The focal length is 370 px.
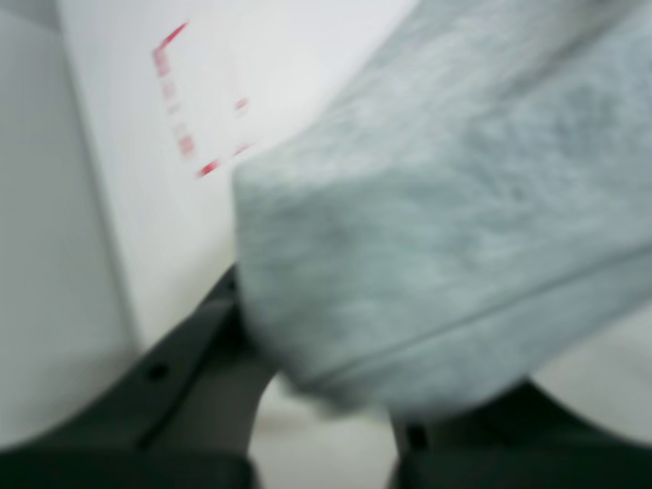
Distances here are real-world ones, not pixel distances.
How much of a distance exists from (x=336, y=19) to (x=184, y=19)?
19.0cm

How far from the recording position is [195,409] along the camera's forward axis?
0.061 meters

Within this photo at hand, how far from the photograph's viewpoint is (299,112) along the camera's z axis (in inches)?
11.50

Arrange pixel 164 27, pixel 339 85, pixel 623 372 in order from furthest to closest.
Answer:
pixel 164 27 → pixel 339 85 → pixel 623 372

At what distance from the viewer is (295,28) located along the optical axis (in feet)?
0.973

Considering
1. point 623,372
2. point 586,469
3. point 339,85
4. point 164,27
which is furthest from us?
point 164,27

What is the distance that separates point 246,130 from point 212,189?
6.3cm

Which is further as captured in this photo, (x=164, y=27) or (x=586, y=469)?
(x=164, y=27)

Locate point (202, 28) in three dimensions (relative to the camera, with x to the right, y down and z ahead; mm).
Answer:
(-119, -209, 359)

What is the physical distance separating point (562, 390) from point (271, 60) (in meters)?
0.313

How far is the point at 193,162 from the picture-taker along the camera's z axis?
1.176ft

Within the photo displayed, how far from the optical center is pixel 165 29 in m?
0.393

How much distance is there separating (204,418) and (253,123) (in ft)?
0.950

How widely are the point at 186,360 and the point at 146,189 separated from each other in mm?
388

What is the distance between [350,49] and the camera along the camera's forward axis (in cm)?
27.0

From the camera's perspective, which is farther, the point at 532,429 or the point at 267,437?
the point at 267,437

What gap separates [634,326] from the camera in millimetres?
187

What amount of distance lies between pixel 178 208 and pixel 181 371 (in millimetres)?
336

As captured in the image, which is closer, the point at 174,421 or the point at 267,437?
the point at 174,421

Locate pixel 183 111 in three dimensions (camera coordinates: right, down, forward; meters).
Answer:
(-0.142, -0.134, 0.371)

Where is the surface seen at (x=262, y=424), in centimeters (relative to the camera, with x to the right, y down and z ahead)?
(-5.3, 14.9, 30.4)

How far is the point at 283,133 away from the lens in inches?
11.82

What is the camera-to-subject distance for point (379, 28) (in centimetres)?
25.8
